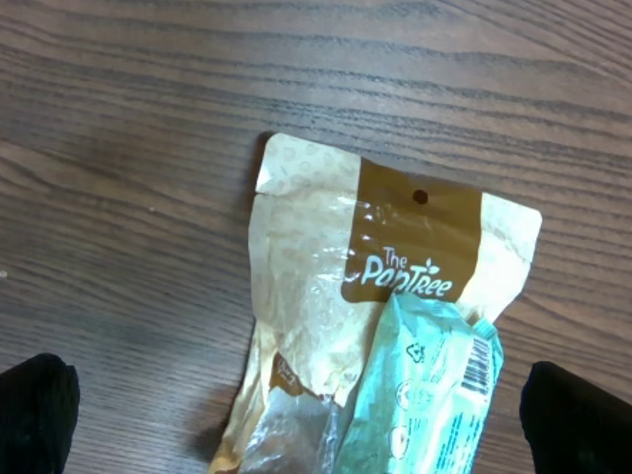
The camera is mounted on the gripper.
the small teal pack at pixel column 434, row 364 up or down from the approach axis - down
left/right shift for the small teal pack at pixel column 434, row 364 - 6.1 cm right
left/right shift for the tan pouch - 3.2 cm right
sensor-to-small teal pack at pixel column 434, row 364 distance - 20.0 cm
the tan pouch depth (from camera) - 20.1 cm
